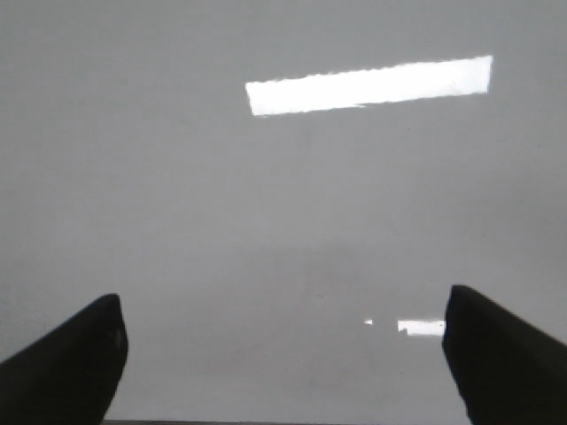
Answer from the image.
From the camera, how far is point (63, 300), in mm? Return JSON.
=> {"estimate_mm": 343}
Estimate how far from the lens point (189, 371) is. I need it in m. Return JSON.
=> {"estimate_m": 0.321}
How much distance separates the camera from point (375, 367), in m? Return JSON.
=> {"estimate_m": 0.304}
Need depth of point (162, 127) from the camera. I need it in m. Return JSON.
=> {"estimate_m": 0.357}
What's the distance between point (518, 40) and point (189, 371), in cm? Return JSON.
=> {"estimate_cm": 34.9}
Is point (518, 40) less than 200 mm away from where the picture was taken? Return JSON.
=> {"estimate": false}
